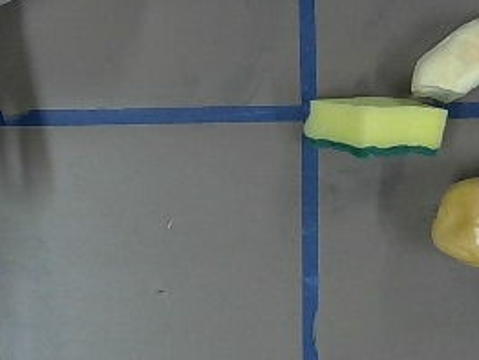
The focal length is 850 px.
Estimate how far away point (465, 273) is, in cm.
52.5
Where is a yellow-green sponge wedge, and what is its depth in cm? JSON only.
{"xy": [361, 125], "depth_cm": 47.3}
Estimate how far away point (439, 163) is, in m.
0.524
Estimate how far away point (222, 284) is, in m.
0.529
